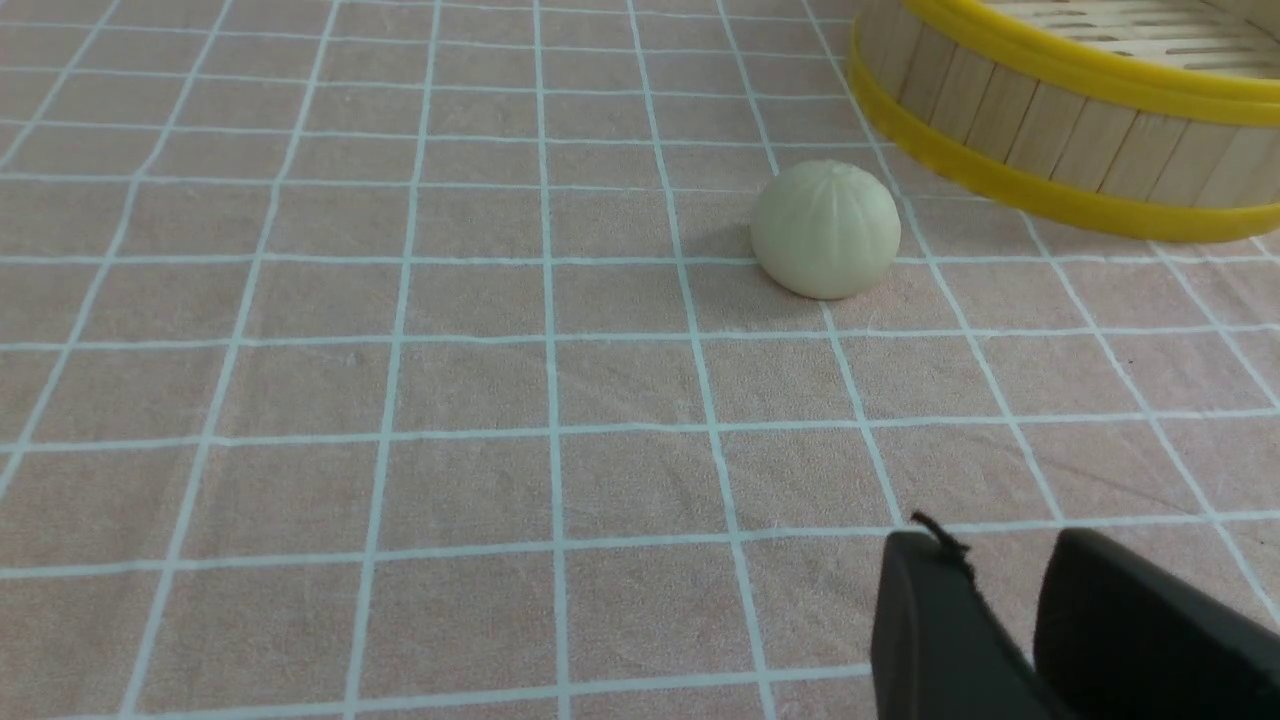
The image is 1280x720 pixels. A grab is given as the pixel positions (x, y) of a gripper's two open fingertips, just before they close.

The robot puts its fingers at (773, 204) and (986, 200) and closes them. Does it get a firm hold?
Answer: No

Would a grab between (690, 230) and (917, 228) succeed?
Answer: Yes

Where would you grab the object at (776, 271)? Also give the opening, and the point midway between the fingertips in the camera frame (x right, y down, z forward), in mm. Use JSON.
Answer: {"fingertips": [[719, 225], [920, 277]], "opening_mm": 73, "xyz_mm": [61, -43, 321]}

